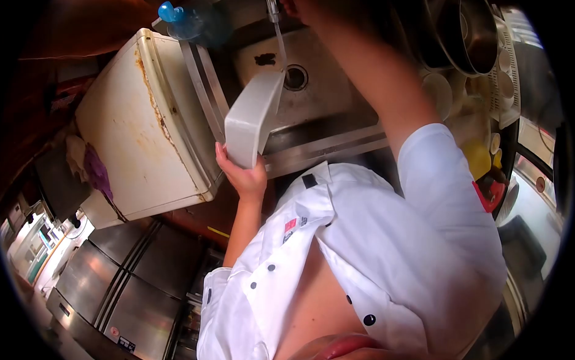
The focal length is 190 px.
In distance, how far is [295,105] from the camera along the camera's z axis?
30.04 inches

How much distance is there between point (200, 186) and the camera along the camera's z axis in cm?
51.8

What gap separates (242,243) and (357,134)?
476mm

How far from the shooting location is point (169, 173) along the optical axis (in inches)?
19.43

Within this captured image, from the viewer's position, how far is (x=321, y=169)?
21.95 inches

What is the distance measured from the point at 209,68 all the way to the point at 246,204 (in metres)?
0.42

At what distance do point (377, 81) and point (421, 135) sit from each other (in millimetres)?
123

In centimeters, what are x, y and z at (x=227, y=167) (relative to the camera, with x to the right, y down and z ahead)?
(-12.8, -2.7, 39.2)

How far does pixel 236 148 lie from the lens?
37.7 centimetres

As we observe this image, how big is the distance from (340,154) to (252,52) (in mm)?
543

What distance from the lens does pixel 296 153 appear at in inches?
24.50

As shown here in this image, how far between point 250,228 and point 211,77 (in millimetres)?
457

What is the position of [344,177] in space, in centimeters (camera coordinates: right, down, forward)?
(15.2, -0.4, 48.7)

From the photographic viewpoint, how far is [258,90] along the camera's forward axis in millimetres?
382

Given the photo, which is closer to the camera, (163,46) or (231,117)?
(231,117)

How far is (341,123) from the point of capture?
0.78 m

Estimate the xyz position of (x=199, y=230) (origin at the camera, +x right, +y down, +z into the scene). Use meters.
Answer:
(-0.992, 0.585, 1.916)

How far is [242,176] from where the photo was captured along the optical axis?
403 millimetres

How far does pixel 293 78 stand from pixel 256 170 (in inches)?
20.13
